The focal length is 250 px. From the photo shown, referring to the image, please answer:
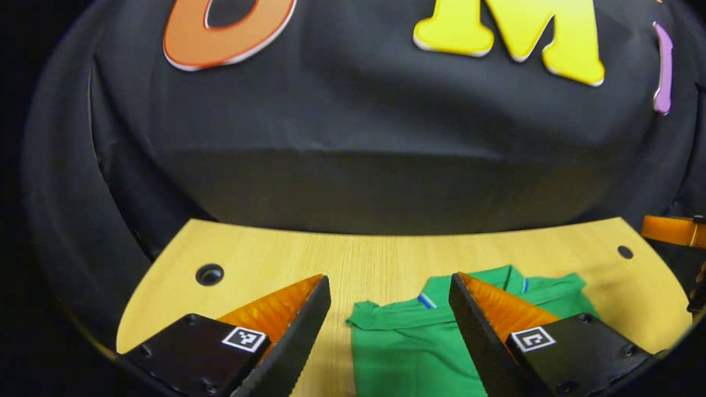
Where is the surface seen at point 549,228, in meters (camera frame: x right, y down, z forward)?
(0.404, 0.081, 0.392)

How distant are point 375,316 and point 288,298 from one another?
7.67 inches

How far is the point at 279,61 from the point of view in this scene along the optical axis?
0.902ft

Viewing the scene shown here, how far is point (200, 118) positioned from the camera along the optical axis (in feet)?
1.054

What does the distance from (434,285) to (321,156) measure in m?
0.258

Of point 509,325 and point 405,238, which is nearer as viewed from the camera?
point 509,325

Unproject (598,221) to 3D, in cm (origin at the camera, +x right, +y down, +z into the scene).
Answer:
(59.3, 8.2, 37.5)

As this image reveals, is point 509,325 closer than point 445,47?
Yes

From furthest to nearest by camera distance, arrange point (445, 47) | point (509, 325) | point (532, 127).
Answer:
point (532, 127) → point (445, 47) → point (509, 325)

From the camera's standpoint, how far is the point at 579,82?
0.222 m

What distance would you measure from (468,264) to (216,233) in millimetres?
448

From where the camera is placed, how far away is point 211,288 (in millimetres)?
302

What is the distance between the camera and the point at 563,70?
0.716ft

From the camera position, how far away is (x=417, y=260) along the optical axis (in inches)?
14.18

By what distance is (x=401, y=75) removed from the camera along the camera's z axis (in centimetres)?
27.2

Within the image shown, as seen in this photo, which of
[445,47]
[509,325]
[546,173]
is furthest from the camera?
[546,173]

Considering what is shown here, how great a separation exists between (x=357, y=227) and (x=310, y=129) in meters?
0.196

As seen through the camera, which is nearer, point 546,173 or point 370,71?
point 370,71

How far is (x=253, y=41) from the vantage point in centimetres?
26.0

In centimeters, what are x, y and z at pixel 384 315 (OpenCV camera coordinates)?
(3.2, 16.5, 27.2)

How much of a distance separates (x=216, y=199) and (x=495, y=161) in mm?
479

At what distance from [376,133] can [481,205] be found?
0.723ft

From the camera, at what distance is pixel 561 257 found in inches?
12.30
